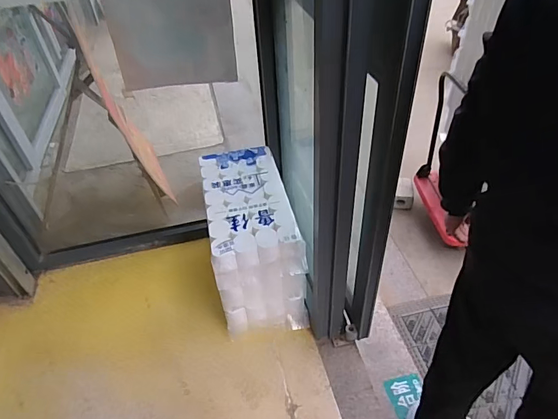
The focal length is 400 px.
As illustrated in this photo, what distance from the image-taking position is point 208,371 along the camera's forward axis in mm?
1457

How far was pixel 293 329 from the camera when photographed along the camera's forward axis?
1514mm

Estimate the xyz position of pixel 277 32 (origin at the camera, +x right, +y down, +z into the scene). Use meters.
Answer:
(-0.004, -0.601, 1.374)

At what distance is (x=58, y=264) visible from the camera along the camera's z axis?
1.821m

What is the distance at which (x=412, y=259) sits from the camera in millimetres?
2109

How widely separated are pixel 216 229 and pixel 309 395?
645 millimetres

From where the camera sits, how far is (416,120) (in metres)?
2.331

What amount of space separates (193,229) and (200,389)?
2.623 feet

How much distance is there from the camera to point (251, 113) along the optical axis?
8.319 ft

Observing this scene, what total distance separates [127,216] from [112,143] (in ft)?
2.199

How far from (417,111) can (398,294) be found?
103.1cm

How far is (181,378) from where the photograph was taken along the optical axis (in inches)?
57.09

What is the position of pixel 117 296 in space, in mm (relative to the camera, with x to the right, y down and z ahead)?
(-693, 375, 1736)

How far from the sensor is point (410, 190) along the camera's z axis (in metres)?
2.384

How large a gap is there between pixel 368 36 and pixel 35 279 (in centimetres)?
169.0

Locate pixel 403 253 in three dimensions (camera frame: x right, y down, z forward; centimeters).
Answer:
(65.0, 22.9, 212.0)

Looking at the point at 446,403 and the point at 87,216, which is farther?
the point at 87,216

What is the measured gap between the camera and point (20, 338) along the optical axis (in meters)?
1.594

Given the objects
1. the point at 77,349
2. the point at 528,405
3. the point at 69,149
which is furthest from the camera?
the point at 69,149

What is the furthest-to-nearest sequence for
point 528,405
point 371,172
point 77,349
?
point 77,349, point 528,405, point 371,172

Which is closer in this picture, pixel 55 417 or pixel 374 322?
pixel 55 417

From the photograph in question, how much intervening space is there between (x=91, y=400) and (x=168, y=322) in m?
0.369

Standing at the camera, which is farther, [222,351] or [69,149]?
[69,149]
